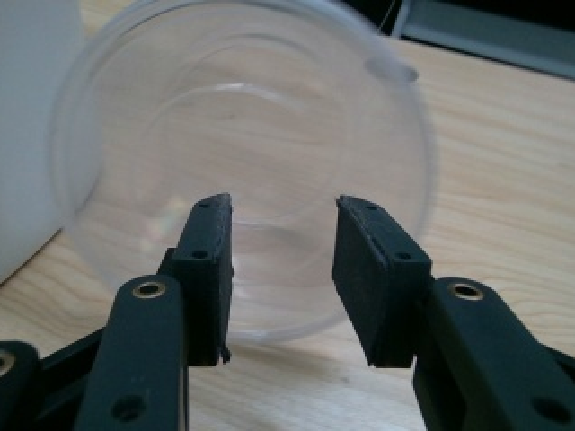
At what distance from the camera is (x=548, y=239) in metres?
0.23

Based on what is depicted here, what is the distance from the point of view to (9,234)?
145 millimetres

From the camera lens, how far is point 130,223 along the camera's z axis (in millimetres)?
188

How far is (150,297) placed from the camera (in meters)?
0.07

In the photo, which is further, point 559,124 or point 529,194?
point 559,124

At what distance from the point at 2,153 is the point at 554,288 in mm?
249

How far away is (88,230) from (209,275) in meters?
0.14

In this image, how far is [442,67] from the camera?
15.30 inches

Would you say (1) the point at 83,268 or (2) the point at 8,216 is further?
(1) the point at 83,268

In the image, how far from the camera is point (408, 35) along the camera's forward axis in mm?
1635

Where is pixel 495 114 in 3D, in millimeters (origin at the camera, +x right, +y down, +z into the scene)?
(166, -82, 330)

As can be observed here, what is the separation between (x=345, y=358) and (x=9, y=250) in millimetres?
142

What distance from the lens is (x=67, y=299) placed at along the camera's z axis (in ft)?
0.50

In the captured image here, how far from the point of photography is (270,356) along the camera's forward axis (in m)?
0.15

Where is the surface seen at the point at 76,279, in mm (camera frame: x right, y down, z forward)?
(-91, 28, 161)

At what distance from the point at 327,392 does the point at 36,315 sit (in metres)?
0.12

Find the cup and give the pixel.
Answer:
[250, 117]
